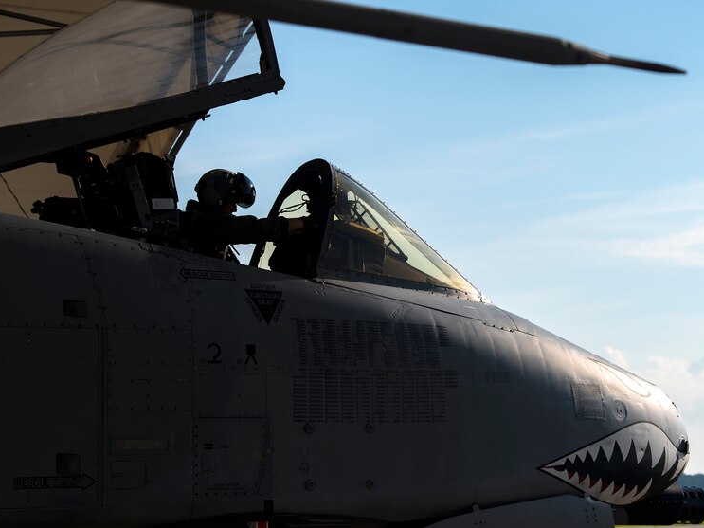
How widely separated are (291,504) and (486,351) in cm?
249

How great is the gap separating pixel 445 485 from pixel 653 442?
252cm

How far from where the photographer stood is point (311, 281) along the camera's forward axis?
32.1ft

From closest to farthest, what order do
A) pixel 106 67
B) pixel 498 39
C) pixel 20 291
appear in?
pixel 498 39 < pixel 20 291 < pixel 106 67

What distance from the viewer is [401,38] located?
4.73 metres

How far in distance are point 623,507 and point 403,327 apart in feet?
9.94

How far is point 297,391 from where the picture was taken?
30.3 ft

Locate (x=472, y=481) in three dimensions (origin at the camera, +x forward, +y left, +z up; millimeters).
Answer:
(9691, -1112, -2005)

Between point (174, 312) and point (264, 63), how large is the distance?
2.84m

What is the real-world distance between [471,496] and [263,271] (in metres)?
2.82

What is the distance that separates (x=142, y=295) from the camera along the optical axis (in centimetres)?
884

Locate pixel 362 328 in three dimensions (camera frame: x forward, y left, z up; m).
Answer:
(9.68, -0.10, -0.59)

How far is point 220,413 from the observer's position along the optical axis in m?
8.92

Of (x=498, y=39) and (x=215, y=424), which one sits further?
(x=215, y=424)

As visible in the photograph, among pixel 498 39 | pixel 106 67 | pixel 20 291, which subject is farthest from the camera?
pixel 106 67

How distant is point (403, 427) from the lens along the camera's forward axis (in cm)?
954

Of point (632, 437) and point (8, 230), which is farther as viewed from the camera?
point (632, 437)

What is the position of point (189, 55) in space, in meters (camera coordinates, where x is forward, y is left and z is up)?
(10.44, 1.61, 2.07)

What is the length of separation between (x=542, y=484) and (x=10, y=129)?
5958 millimetres

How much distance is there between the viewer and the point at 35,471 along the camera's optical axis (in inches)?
320

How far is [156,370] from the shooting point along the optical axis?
8749mm

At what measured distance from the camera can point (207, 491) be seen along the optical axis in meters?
8.72
